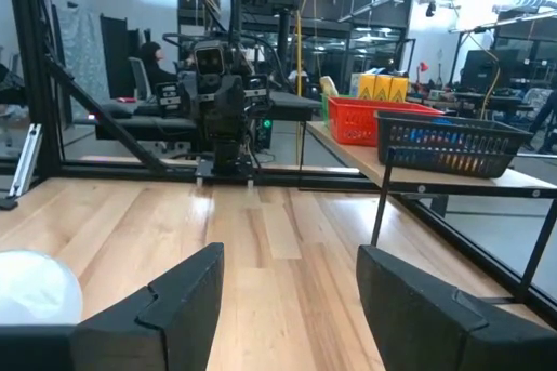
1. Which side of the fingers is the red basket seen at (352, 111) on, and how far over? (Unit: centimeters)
right: 11.3 centimeters
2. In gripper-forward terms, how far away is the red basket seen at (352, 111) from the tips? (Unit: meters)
0.419 meters
